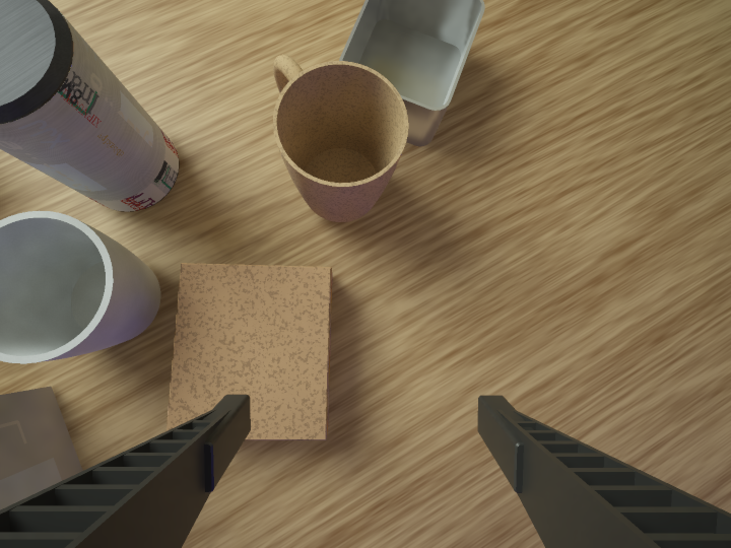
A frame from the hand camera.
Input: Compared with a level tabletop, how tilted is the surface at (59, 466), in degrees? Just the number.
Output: 90
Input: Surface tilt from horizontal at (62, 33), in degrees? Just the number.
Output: 45
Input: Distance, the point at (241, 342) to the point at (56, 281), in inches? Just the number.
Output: 5.1
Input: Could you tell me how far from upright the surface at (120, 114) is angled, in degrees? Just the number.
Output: 0
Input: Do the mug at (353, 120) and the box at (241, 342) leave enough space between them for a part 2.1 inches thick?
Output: nope
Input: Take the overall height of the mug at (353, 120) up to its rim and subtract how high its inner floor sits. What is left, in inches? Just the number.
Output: 3.2
